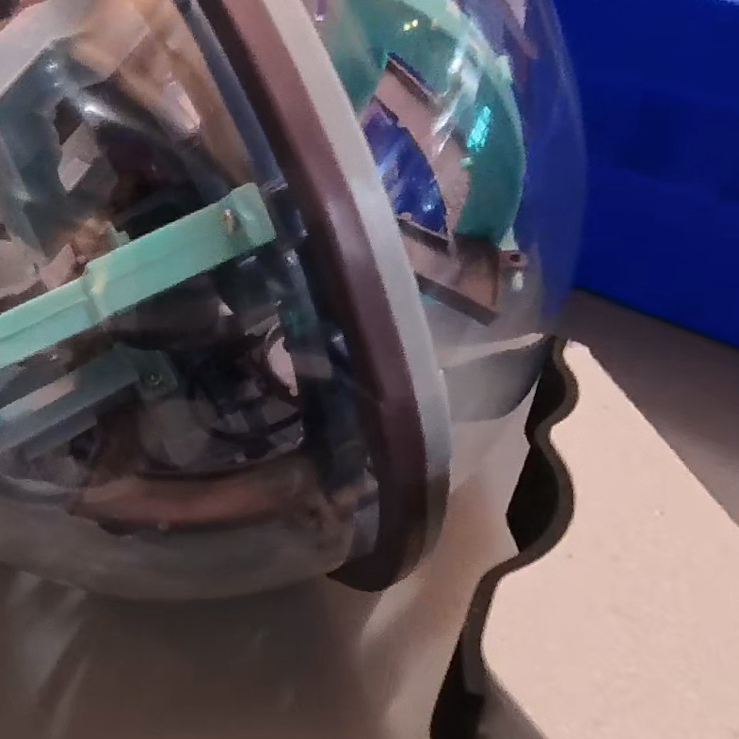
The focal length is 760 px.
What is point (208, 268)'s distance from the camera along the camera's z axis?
0.085 m

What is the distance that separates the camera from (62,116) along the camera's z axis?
8.3 centimetres

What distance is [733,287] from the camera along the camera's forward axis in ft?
0.791

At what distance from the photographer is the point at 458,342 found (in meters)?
0.104

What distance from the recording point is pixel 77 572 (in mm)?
107

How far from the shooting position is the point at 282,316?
88mm
